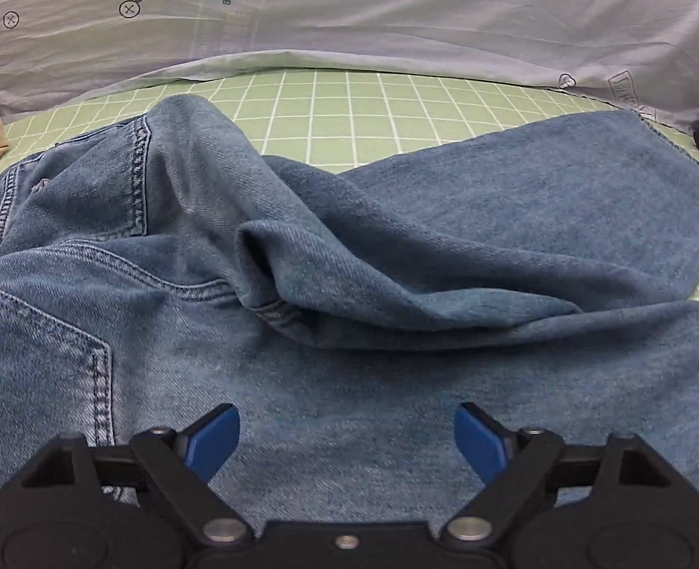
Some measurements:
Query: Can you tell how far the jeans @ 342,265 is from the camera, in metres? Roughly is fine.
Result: 0.15
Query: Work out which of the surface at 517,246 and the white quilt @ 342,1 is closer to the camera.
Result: surface at 517,246
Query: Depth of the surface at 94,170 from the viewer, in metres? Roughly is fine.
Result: 0.22
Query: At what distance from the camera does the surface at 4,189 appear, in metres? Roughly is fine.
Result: 0.24
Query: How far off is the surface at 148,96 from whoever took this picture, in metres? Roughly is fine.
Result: 0.43
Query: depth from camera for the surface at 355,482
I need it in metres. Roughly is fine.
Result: 0.15
